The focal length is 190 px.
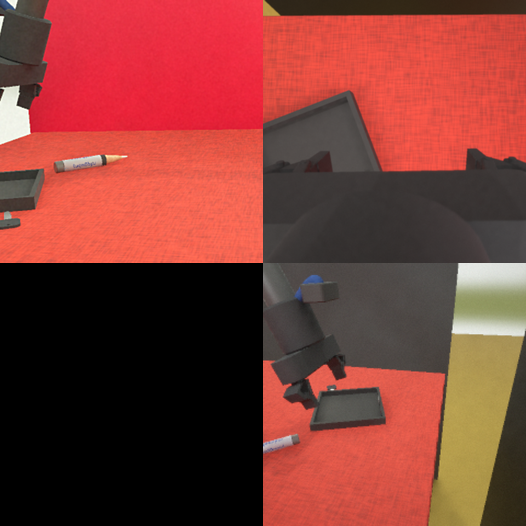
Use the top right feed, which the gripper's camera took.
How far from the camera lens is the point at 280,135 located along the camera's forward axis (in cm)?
26.5

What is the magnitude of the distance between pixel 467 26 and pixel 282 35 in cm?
25.9

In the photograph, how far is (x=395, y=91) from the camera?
0.835 feet

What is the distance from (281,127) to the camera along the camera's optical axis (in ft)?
0.870

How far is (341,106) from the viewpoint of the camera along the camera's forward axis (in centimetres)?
25.8

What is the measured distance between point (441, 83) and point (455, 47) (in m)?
0.055

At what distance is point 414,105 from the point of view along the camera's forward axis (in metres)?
0.251

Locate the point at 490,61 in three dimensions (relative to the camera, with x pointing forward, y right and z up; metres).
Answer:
(0.243, 0.130, 0.095)

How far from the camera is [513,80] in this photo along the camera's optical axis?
239mm

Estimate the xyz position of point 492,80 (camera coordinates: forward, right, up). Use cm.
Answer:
(24.2, 13.3, 6.9)

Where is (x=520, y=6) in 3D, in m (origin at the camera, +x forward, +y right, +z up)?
(0.501, 0.360, 0.357)

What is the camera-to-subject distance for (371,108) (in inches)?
10.11

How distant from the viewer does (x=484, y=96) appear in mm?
242

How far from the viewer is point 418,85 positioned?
0.826 feet

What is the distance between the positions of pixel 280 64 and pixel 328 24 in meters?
0.087
